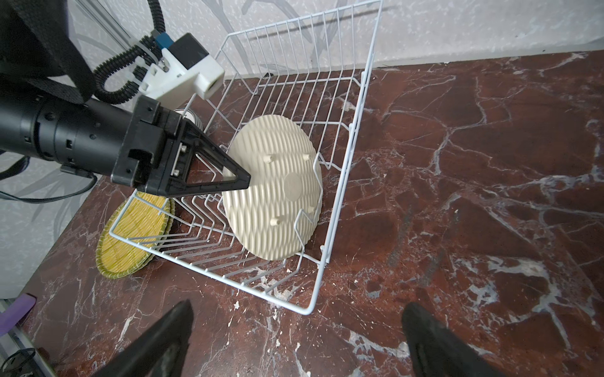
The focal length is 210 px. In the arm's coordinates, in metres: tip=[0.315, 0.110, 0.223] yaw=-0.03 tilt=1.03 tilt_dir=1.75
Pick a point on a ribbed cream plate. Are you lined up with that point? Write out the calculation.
Ribbed cream plate: at (271, 148)
Going straight down, the gripper lands at: (351, 318)
Offset right in the image ≈ -0.059 m
Offset up in the image ≈ 0.165 m
Image right, in the arm's axes = (cos(yaw), sin(yaw)) = (cos(-0.03), sin(-0.03)) = (1.000, -0.030)
Image up, in the arm's axes = (-sin(yaw), cos(yaw)) = (0.030, 1.000)
Move = offset right × image right + offset up × image up = -0.059 × (1.000, -0.030) + 0.165 × (0.030, 1.000) = (-0.054, 0.167) m
New position = tip + move = (0.315, 0.110) + (-0.054, 0.167) = (0.261, 0.277) m
Length of the move = √((-0.054)² + 0.167²) = 0.176 m
Lined up (within 0.02 m)? 0.176 ≥ 0.02, so no
